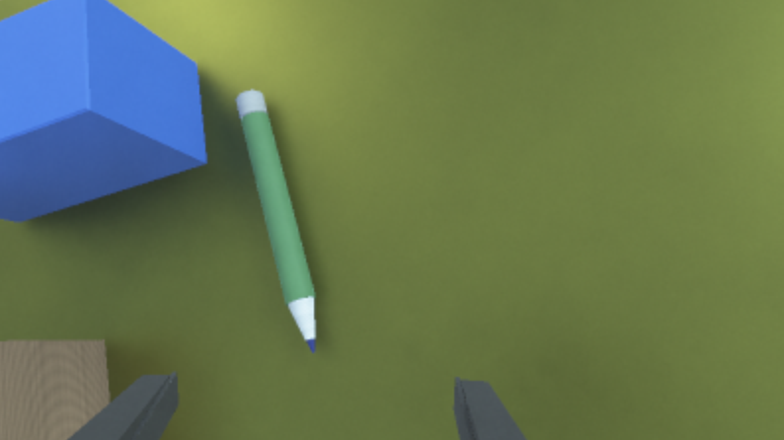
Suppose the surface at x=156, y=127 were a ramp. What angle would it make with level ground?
About 90°
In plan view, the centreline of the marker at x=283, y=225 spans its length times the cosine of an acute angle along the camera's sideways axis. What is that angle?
About 72°
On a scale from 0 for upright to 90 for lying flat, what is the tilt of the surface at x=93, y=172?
About 0°
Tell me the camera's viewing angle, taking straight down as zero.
About 20°
